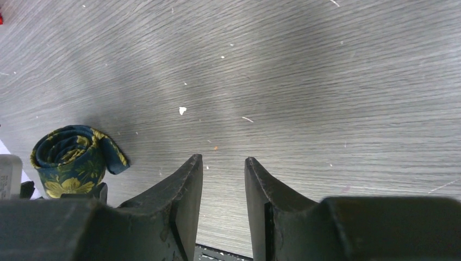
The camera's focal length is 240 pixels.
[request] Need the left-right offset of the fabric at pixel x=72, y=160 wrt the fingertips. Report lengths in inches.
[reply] 6.8 inches to the left
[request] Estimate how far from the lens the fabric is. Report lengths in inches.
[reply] ~10.4 inches
